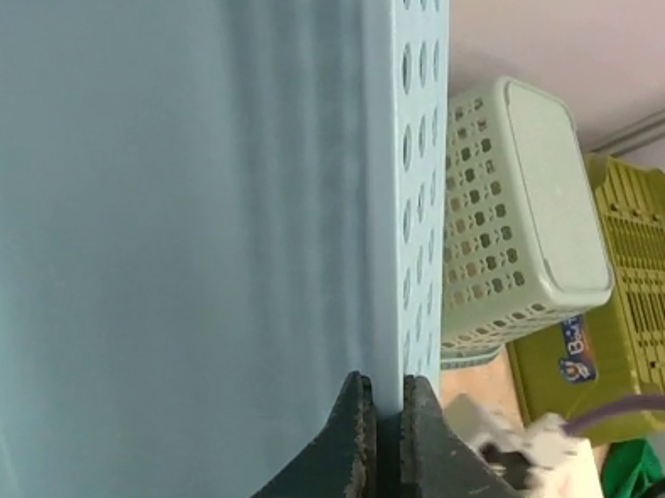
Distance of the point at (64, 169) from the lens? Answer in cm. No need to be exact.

about 23 cm

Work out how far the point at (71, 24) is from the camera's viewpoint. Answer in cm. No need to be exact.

about 22 cm

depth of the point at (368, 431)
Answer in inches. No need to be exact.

about 4 in

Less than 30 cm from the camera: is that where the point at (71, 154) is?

yep

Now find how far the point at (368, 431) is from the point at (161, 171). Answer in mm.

about 142 mm

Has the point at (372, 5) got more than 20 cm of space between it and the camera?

nope

